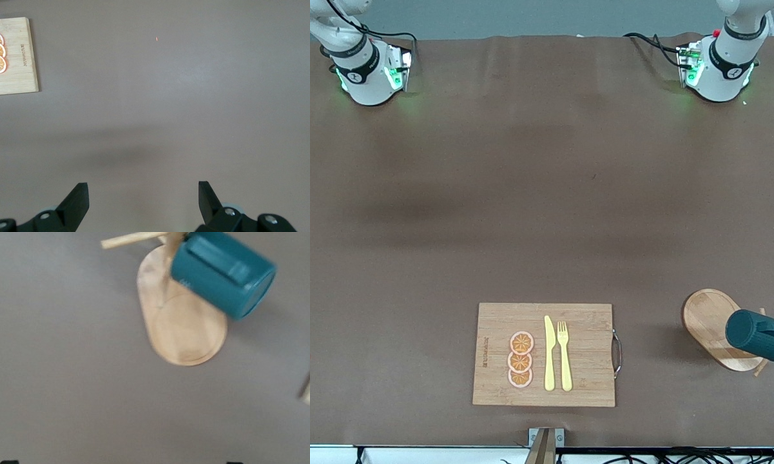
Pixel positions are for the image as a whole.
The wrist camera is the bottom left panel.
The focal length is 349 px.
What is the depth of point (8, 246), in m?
0.622
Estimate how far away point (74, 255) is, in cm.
62.3
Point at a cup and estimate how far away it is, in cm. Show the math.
Pixel: (222, 268)
Opposite edges: (203, 298), (240, 243)
Apparent span = √((240 - 203)² + (298 - 243)²) = 66 px
Actual span ≈ 7.2 cm
Distance = focal length × actual span / apparent span = 349 × 7.2 / 66 = 38.1 cm
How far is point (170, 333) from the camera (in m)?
0.621
